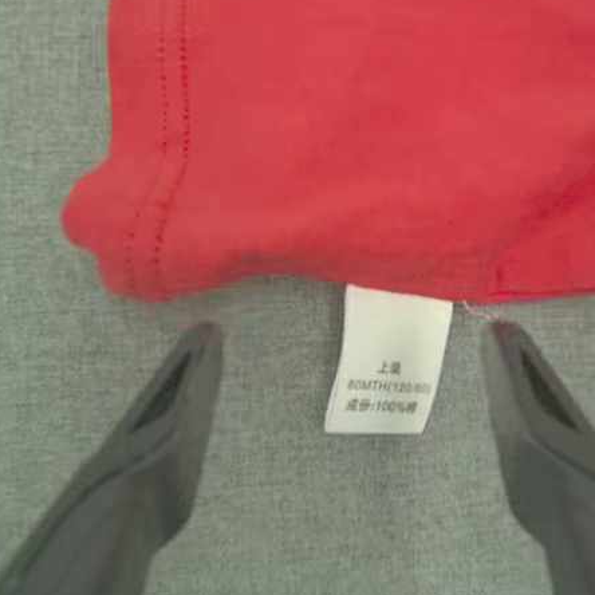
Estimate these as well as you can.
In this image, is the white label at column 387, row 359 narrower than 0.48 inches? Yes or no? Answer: no
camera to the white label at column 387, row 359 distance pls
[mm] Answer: 149 millimetres
